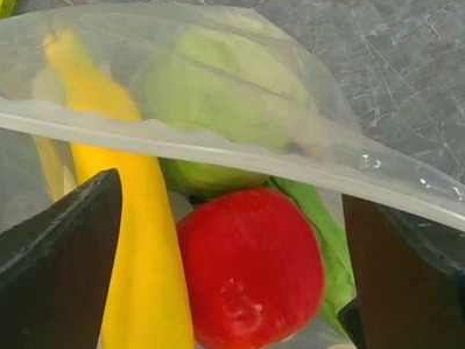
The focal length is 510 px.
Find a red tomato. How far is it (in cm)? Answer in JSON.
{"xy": [252, 265], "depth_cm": 22.0}
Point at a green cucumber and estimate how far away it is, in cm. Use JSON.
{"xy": [322, 242], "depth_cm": 25.9}
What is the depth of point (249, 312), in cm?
21.5
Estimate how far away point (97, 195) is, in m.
0.122
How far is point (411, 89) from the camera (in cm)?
39.3
